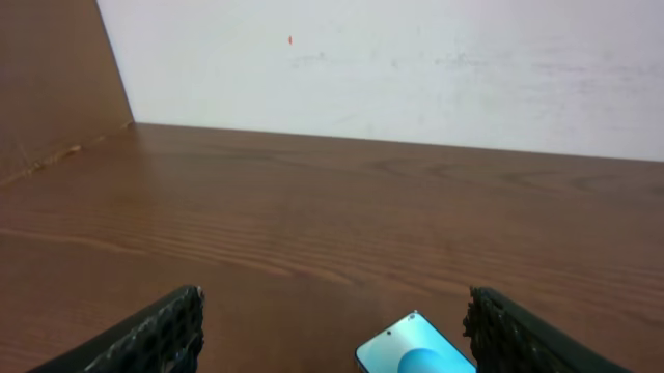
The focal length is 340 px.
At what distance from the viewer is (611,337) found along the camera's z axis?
0.271 meters

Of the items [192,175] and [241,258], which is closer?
[241,258]

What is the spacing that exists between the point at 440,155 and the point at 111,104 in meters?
0.607

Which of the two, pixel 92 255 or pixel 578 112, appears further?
pixel 578 112

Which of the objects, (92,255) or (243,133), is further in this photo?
(243,133)

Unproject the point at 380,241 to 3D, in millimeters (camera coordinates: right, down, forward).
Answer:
(50, 60, 371)

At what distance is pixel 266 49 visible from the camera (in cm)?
56.1

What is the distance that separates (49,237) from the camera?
1.222 feet

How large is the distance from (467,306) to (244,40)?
1.684 feet

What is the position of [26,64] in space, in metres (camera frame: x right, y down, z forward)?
(-0.448, -0.178, 0.485)

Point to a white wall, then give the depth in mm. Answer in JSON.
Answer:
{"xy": [394, 72], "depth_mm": 544}

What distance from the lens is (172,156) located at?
0.549m

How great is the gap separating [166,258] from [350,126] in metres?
0.374

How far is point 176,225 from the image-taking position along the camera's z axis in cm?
39.4

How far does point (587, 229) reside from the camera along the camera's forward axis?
0.392 meters

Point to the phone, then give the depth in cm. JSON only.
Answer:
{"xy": [416, 351], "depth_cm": 25.1}

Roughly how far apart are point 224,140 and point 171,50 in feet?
0.596

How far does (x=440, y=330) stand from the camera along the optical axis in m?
0.277

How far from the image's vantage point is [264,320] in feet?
0.930
